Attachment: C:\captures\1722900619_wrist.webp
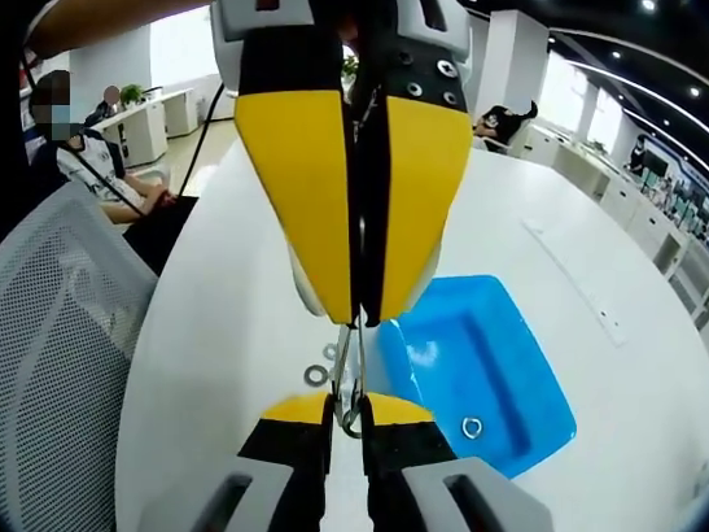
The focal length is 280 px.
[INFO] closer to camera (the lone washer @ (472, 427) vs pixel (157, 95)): The lone washer @ (472, 427).
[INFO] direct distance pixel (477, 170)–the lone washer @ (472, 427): 63.1 cm.
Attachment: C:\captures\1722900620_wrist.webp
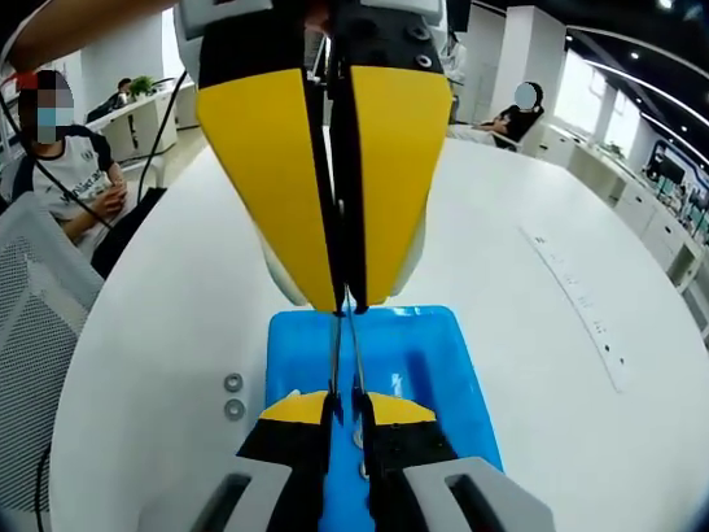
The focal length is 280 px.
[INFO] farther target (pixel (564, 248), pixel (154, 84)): Pixel (154, 84).
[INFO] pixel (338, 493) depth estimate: 12.7 cm.
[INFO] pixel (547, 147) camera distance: 255.4 cm.
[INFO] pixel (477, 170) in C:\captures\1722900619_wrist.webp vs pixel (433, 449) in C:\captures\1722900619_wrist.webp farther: Pixel (477, 170) in C:\captures\1722900619_wrist.webp.
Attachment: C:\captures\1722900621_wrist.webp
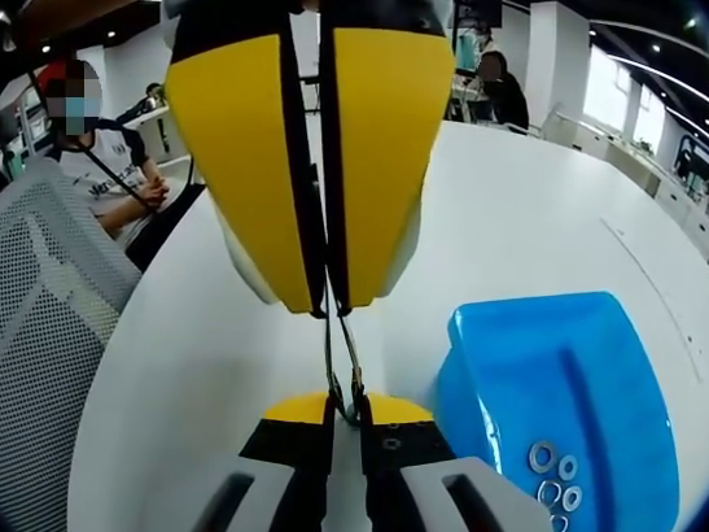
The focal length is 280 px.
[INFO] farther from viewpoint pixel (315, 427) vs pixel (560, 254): Pixel (560, 254).
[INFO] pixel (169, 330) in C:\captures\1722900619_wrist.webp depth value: 21.5 cm.
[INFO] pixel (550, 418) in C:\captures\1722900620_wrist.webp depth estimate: 16.6 cm.
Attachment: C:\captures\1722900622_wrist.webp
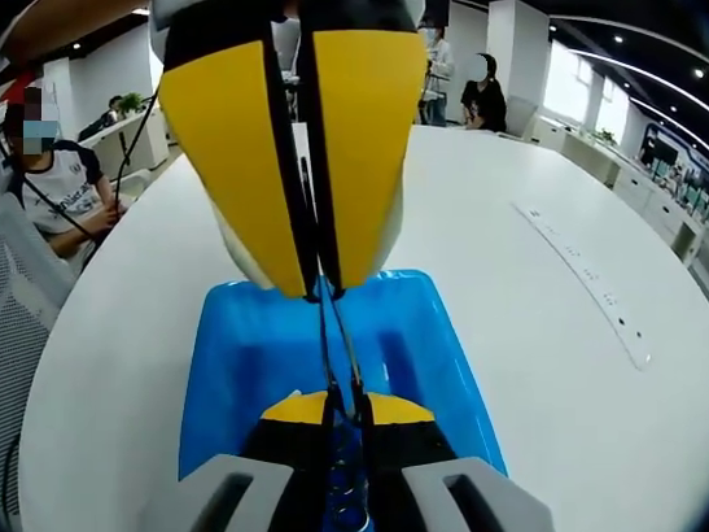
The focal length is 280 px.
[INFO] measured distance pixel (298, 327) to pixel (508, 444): 15.0 cm.
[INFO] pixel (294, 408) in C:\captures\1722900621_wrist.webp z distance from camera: 8.8 cm.
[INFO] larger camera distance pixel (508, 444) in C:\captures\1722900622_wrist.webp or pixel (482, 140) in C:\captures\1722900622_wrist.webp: Pixel (482, 140) in C:\captures\1722900622_wrist.webp.
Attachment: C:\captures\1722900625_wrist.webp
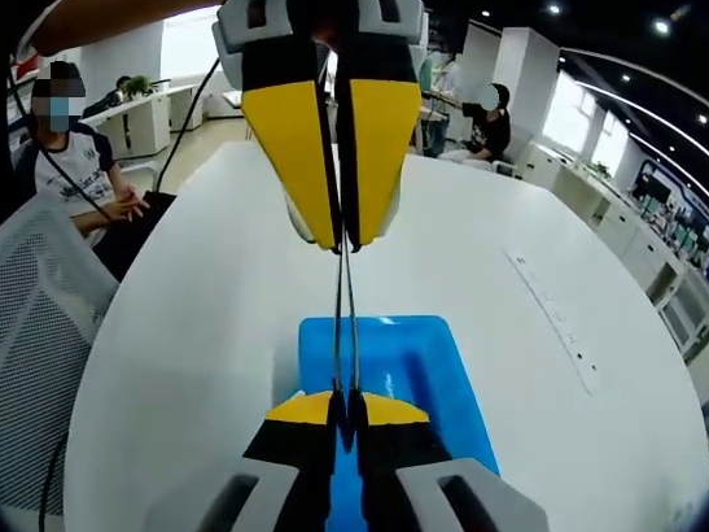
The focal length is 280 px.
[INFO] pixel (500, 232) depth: 48.7 cm.
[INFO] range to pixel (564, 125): 330.2 cm.
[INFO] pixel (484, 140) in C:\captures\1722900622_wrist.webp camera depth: 63.9 cm.
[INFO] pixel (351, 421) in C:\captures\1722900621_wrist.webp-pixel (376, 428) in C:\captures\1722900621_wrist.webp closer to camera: Pixel (376, 428) in C:\captures\1722900621_wrist.webp.
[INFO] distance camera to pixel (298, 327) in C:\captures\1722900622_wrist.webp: 16.0 cm.
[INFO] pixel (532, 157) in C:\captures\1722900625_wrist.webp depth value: 287.5 cm.
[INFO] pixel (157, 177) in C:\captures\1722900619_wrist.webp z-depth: 85.9 cm.
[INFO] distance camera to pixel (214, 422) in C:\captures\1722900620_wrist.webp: 15.2 cm.
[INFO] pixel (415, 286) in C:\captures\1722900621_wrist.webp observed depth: 19.2 cm.
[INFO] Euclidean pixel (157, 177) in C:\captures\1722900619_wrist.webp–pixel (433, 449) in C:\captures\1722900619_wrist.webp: 121.3 cm.
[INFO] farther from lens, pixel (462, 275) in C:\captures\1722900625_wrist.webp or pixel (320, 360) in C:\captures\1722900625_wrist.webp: Pixel (462, 275) in C:\captures\1722900625_wrist.webp.
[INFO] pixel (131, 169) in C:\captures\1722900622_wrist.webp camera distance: 250.9 cm.
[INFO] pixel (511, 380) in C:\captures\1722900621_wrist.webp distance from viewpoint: 13.2 cm.
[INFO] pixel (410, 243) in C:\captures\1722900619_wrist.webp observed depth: 5.5 cm.
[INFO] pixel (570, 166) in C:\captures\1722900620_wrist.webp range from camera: 209.7 cm.
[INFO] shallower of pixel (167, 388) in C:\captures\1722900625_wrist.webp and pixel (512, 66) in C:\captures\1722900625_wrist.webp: Pixel (167, 388) in C:\captures\1722900625_wrist.webp.
